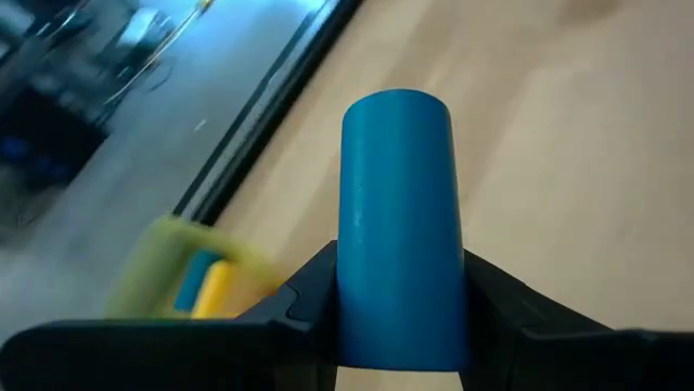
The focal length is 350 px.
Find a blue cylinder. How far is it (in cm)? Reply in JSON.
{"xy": [401, 278], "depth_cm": 7.4}
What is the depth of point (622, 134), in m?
0.261
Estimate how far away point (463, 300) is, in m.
0.079
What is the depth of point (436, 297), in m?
0.074
